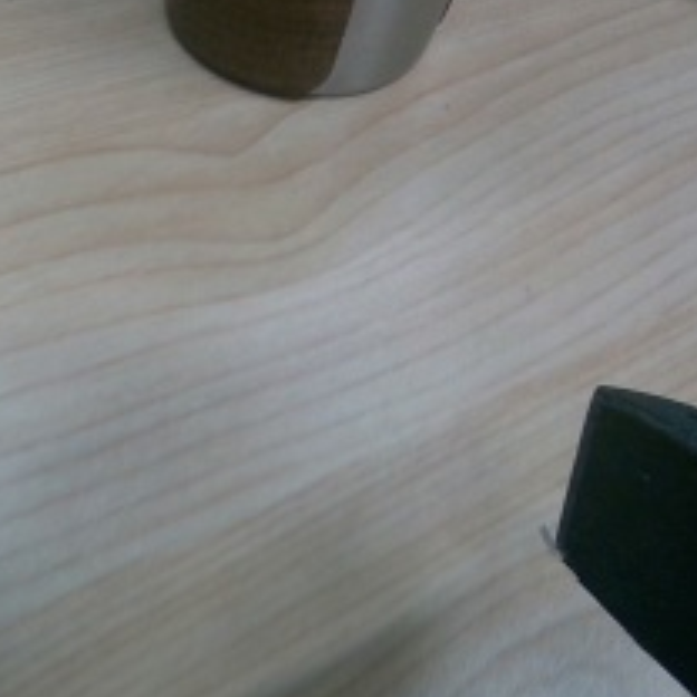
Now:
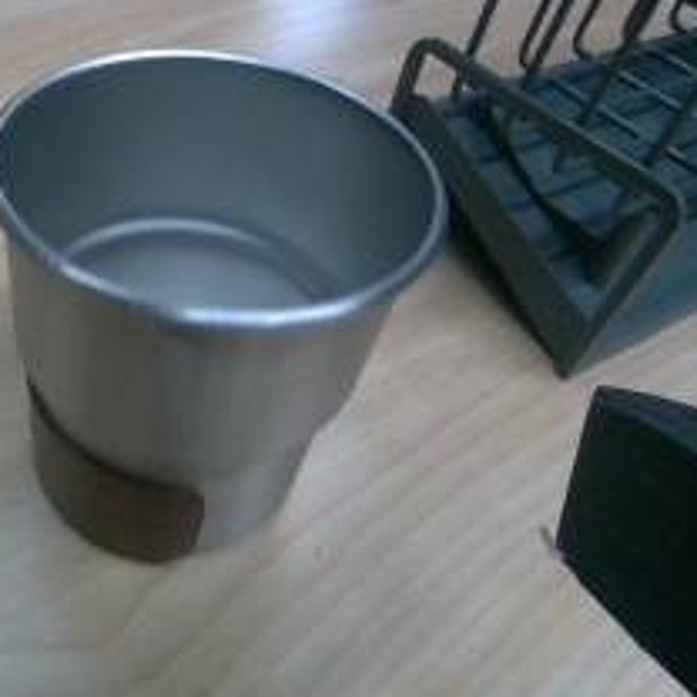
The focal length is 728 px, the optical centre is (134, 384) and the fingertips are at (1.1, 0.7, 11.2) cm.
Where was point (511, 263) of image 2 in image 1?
out of view
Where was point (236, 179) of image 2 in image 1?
out of view
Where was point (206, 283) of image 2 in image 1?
out of view
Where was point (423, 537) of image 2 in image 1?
[554, 109]
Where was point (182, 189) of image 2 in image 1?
out of view
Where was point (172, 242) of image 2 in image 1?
out of view
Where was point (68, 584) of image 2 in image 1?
[199, 107]
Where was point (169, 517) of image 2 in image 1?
[312, 11]
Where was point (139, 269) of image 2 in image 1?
out of view
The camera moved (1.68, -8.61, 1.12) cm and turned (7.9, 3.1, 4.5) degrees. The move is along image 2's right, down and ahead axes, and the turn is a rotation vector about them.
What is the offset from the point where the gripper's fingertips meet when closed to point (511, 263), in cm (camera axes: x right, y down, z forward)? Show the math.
In image 1: out of view, so can't triangulate
Estimated depth ≈ 21.4 cm
Right of the camera = (x − centre x) × depth ÷ focal length = (511 − 134) × 21.4 ÷ 728 = 11.1 cm
Down from the camera = (y − centre y) × depth ÷ focal length = (263 − 384) × 21.4 ÷ 728 = -3.6 cm
Offset = (right, down, depth) − fingertips = (11.1, -3.6, 21.4) − (1.1, 0.7, 11.2) = (10.0, -4.3, 10.2) cm
Between the fingers? no
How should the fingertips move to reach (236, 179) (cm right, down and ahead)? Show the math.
In image 1: out of view, so can't triangulate
Estimated depth ≈ 16.3 cm
Right of the camera = (x − centre x) × depth ÷ focal length = (236 − 134) × 16.3 ÷ 728 = 2.3 cm
Down from the camera = (y − centre y) × depth ÷ focal length = (179 − 384) × 16.3 ÷ 728 = -4.6 cm
Offset = (right, down, depth) − fingertips = (2.3, -4.6, 16.3) − (1.1, 0.7, 11.2) = (1.2, -5.3, 5.1) cm
Between the fingers? no
